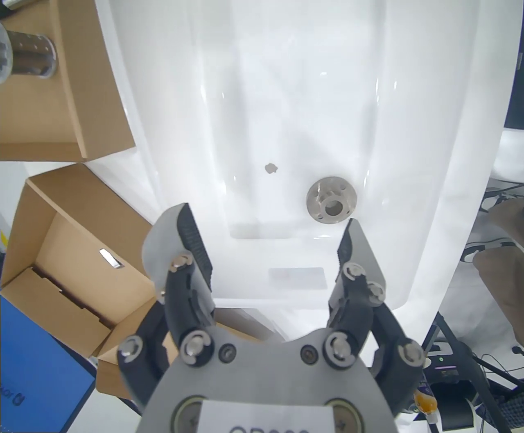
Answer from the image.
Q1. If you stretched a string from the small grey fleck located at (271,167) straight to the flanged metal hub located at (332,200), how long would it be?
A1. Approximately 7.5 centimetres.

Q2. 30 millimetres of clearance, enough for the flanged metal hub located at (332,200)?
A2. No.

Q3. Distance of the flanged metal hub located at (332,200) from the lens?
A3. Approximately 20.8 centimetres.

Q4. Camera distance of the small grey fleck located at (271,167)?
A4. Approximately 21.4 centimetres.

